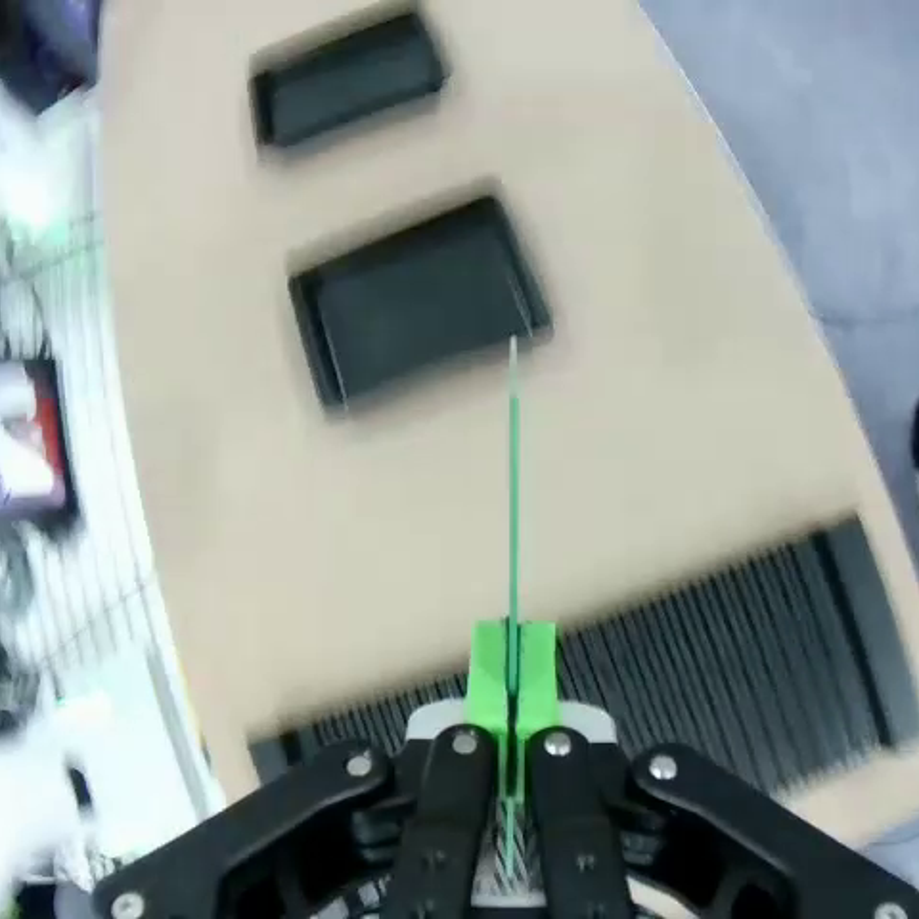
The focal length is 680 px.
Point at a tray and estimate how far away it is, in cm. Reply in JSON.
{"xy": [445, 288], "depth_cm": 55.0}
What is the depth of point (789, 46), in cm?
145.5
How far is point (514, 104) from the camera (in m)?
0.568
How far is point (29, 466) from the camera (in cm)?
68.4
